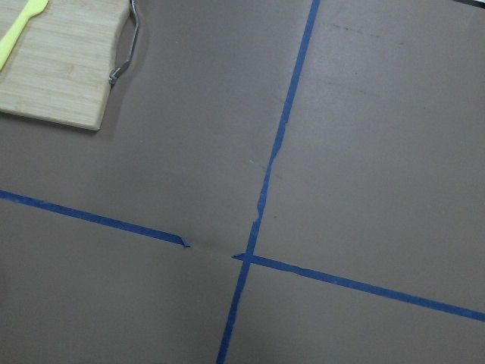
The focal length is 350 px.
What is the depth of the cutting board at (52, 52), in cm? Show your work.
True span ≈ 12.4 cm
Edges: (16, 44), (113, 67)
Span in the image = sqrt((113 - 16)^2 + (67 - 44)^2) = 100 px
Distance = focal length * true span / span in the image = 350 * 12.4 / 100 = 43.4 cm
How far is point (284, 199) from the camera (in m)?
0.44
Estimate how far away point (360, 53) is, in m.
0.47
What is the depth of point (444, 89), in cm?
46.2
